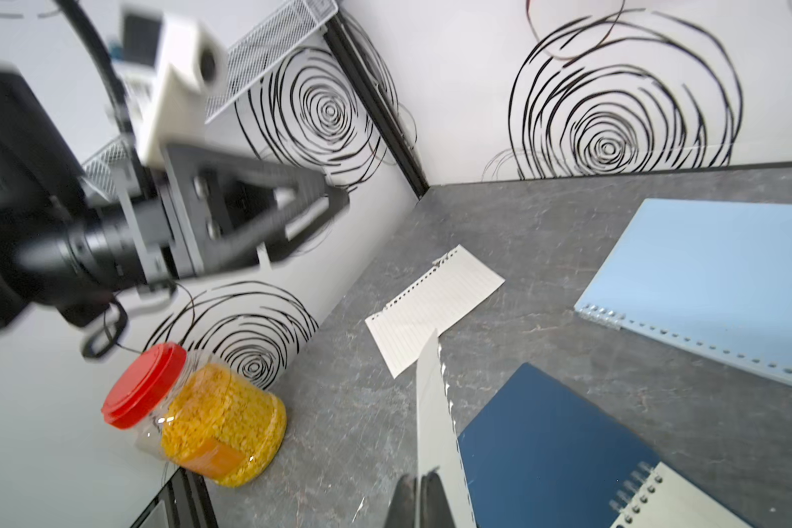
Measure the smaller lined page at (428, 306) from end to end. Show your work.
Real size ~ 20.6 cm
Edge pixels: (379, 349), (481, 262)
Apparent size = sqrt((481 - 379)**2 + (349 - 262)**2) = 134 px
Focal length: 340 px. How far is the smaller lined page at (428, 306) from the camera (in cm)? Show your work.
Depth = focal length * real size / apparent size = 340 * 20.6 / 134 = 52.3 cm
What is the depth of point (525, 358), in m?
0.393
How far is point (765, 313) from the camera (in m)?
0.294
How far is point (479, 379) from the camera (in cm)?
40.7
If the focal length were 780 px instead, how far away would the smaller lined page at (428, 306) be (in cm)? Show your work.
Depth = focal length * real size / apparent size = 780 * 20.6 / 134 = 119.9 cm
